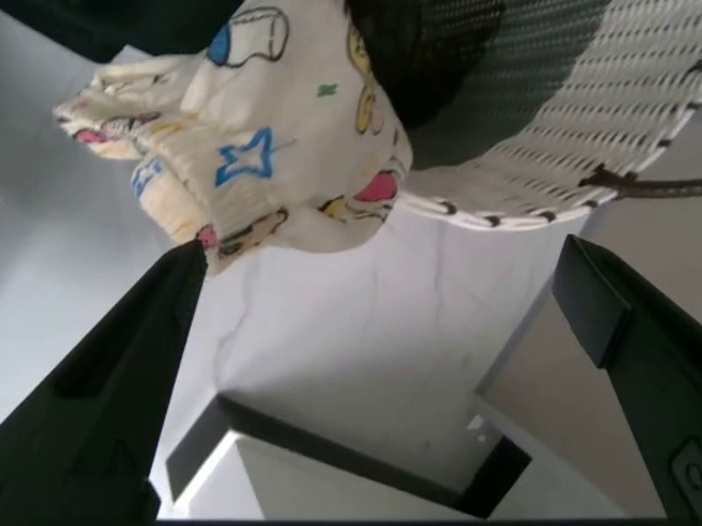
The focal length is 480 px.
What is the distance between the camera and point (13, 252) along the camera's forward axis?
1.828ft

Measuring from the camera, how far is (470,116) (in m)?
0.522

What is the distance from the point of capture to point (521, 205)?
347mm

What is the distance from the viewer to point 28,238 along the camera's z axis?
55.9 centimetres

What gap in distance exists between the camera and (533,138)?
43.1 cm

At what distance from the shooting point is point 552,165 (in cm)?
38.8
